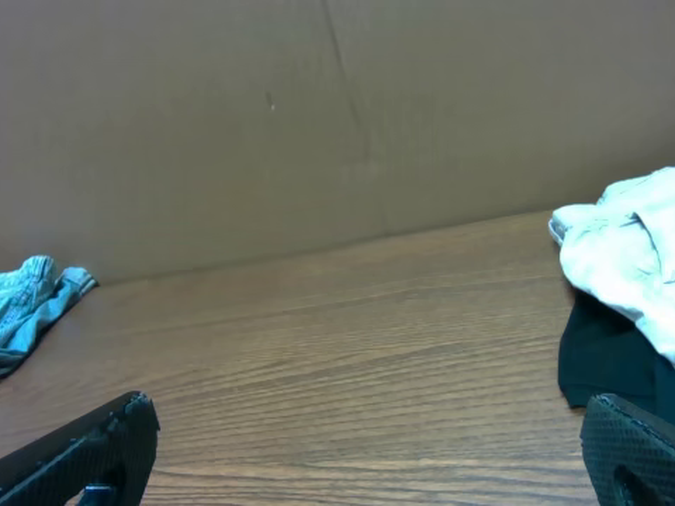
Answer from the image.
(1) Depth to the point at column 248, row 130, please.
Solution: 24 inches
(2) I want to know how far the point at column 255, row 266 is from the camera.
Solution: 28 inches
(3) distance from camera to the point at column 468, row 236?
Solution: 23 inches
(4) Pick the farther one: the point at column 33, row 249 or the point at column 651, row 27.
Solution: the point at column 33, row 249
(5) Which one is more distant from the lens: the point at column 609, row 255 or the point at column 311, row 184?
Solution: the point at column 311, row 184
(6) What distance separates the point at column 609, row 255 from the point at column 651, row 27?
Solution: 11 inches
